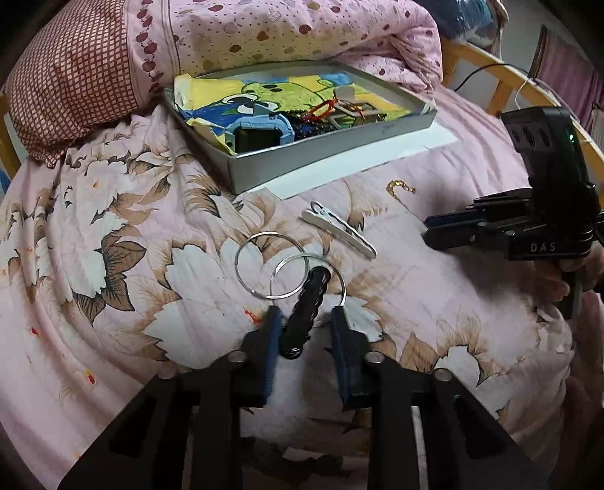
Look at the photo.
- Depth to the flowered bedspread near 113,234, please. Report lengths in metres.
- Around 0.13 metres.
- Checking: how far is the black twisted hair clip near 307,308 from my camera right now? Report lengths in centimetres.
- 12 centimetres, roughly.
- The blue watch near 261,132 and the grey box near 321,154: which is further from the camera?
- The grey box is the more distant one.
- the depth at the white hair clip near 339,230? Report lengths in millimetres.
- Estimated at 153 millimetres.
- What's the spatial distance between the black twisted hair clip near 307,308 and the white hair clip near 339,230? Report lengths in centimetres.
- About 6 centimetres, straight-line.
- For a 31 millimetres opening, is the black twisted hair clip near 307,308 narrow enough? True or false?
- True
